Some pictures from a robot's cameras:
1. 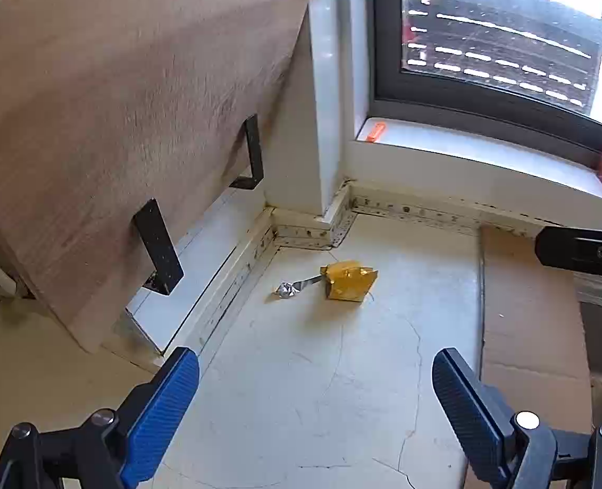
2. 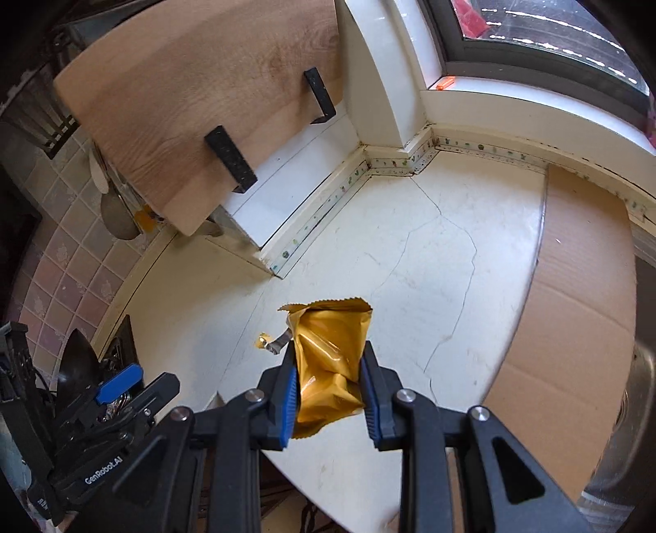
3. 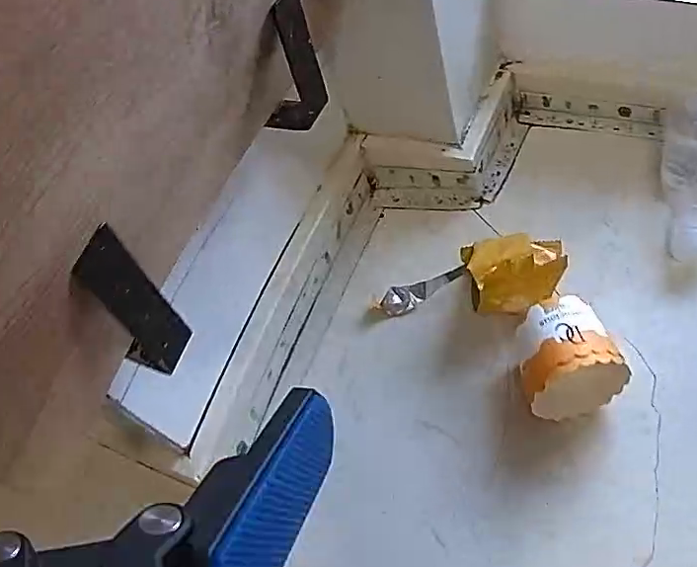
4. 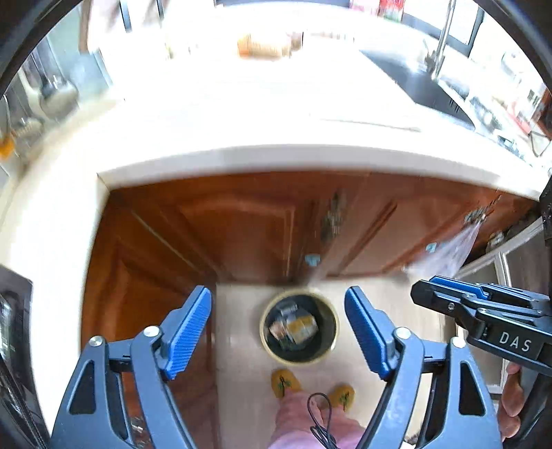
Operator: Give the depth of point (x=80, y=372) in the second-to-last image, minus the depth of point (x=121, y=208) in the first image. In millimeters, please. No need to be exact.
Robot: 59 mm
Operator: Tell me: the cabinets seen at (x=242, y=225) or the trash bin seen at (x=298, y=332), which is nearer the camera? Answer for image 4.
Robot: the cabinets
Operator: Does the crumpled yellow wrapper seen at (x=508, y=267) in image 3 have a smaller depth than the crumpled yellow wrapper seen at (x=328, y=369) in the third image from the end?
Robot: nope
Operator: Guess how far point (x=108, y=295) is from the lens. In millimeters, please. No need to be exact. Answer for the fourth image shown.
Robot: around 234 mm
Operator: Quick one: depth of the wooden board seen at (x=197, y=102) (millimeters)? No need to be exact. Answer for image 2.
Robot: around 153 mm
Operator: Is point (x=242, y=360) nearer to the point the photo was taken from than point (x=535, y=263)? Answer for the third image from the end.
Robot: nope
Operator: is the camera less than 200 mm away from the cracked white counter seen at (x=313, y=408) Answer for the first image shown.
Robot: nope
